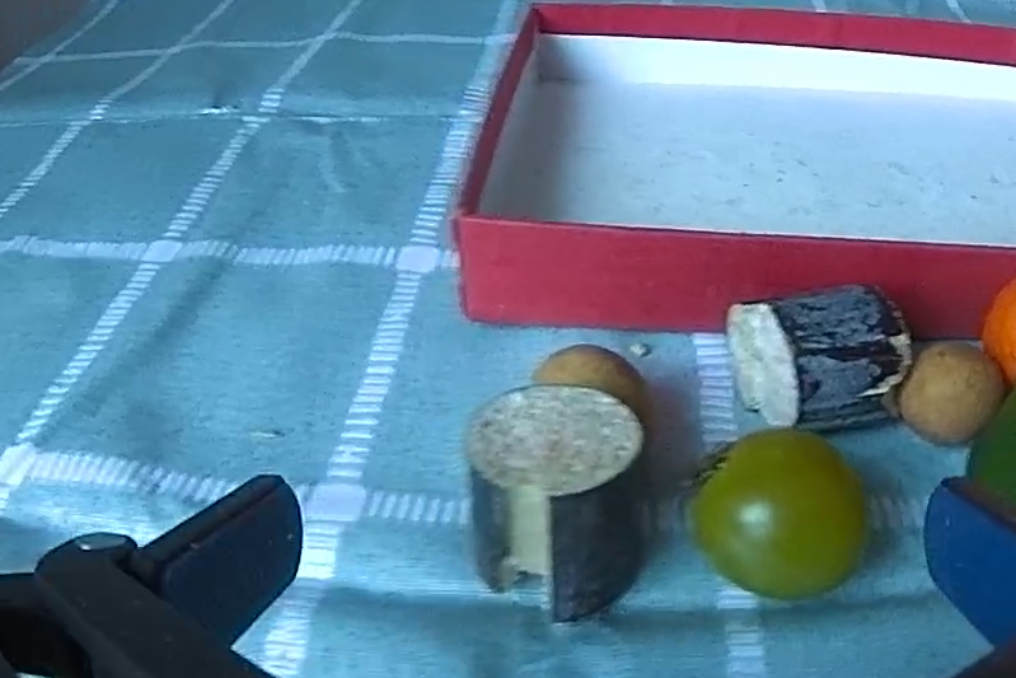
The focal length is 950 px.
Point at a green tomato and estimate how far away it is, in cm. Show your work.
Pixel: (780, 513)
Edge pixels: (692, 513), (866, 513)
Apparent size = 866 − 692 = 174 px
True size ≈ 3.3 cm
Distance = focal length × true size / apparent size = 950 × 3.3 / 174 = 18.0 cm
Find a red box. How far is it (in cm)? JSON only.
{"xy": [652, 168], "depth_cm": 33.1}
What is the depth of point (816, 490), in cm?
17.2
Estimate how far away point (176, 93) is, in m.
0.401
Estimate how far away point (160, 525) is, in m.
0.188
